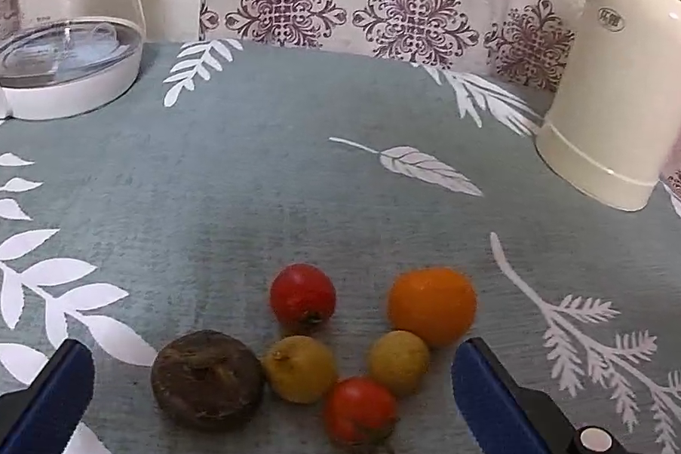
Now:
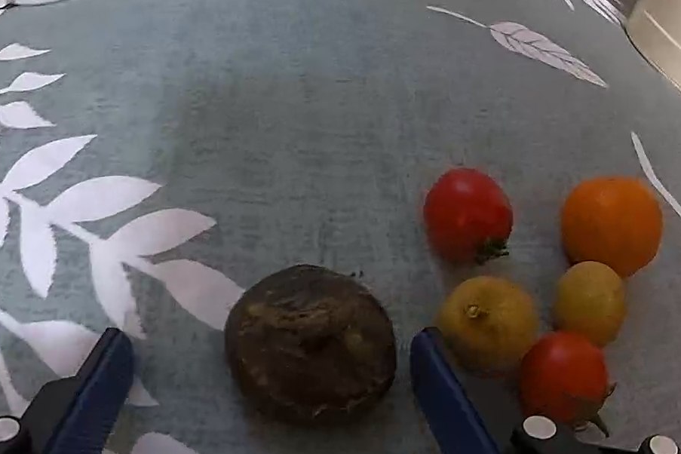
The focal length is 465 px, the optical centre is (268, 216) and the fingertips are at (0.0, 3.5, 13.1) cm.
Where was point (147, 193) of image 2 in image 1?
[87, 271]
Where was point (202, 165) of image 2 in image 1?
[124, 256]
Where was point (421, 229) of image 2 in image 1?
[269, 306]
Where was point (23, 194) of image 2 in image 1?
[6, 264]
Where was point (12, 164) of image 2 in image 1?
[0, 242]
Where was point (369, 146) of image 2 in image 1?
[246, 249]
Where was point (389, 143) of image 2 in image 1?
[262, 247]
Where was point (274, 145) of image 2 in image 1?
[176, 246]
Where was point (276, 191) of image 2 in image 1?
[171, 276]
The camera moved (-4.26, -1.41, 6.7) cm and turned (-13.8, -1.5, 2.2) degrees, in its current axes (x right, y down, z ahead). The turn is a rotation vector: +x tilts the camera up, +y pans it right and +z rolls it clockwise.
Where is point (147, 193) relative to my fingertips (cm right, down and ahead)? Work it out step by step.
Same point in image 1: (87, 271)
Lens distortion: too large to triangulate
Estimated depth ≈ 15.0 cm
Right of the camera = (x - centre x) × depth / focal length = (147 - 268) × 15.0 / 465 = -3.9 cm
Down from the camera = (y - centre y) × depth / focal length = (193 - 216) × 15.0 / 465 = -0.7 cm
Offset = (right, down, depth) - fingertips = (-3.9, -0.7, 15.0) - (0.0, 3.5, 13.1) = (-3.9, -4.2, 1.9) cm
Would the fingertips close on that exact spot? no
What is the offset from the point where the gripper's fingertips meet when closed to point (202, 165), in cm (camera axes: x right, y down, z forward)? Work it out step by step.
Same point in image 1: (124, 256)
Lens distortion: too large to triangulate
Estimated depth ≈ 15.8 cm
Right of the camera = (x - centre x) × depth / focal length = (202 - 268) × 15.8 / 465 = -2.2 cm
Down from the camera = (y - centre y) × depth / focal length = (165 - 216) × 15.8 / 465 = -1.7 cm
Offset = (right, down, depth) - fingertips = (-2.2, -1.7, 15.8) - (0.0, 3.5, 13.1) = (-2.2, -5.2, 2.7) cm
Would the fingertips close on that exact spot? no
